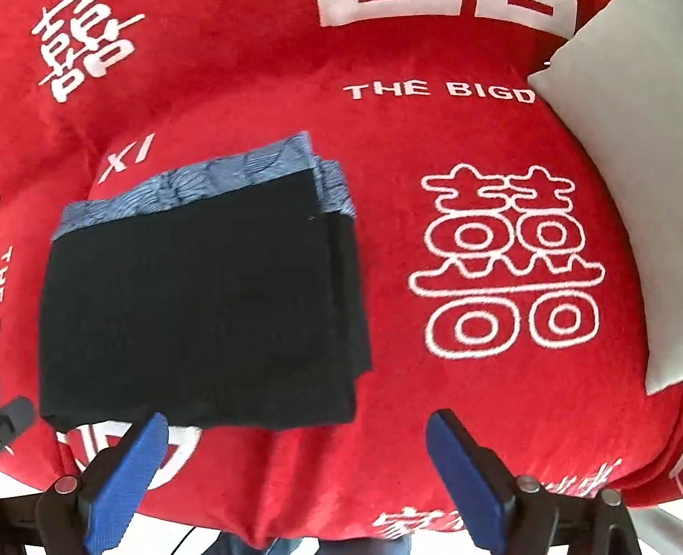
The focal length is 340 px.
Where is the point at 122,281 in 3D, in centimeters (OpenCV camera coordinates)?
(-15.9, -0.1, 21.2)

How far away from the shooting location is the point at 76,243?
0.721ft

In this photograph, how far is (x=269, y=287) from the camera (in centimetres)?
19.4

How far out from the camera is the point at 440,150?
0.966ft

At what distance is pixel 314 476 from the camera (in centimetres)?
22.6

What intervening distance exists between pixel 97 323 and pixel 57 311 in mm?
54

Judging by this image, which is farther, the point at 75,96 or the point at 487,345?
the point at 75,96

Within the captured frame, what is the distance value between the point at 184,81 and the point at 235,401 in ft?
1.199

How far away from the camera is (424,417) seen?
23.0 cm

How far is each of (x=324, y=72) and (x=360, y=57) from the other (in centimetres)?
4.6

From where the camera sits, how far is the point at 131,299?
0.208 metres

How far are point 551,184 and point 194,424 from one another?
35.8cm

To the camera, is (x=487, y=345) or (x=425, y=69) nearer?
(x=487, y=345)

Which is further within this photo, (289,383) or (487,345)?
(487,345)

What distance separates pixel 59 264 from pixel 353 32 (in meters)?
0.375

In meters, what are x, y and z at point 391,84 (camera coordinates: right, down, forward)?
(0.061, -0.214, 0.332)

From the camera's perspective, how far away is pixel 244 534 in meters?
0.237

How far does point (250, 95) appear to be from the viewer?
13.90 inches

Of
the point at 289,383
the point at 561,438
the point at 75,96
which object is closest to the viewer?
the point at 289,383

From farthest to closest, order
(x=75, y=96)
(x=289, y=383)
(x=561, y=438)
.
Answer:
1. (x=75, y=96)
2. (x=561, y=438)
3. (x=289, y=383)

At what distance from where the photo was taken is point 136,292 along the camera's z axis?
20.9cm

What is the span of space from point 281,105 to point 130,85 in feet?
0.628

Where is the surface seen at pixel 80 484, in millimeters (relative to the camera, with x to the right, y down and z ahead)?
(-65, 51, 55)
